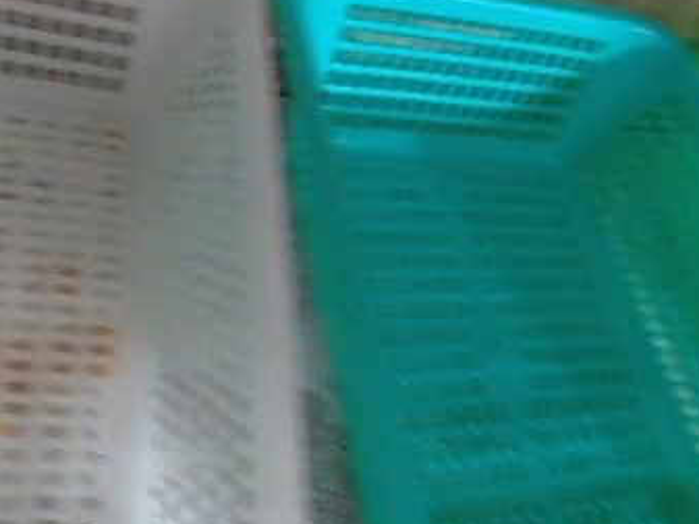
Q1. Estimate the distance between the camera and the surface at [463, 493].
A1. 38.5 cm

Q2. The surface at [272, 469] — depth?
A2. 25.5 cm

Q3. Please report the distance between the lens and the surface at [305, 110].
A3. 34.3 cm

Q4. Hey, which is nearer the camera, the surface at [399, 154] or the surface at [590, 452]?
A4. The surface at [590, 452]

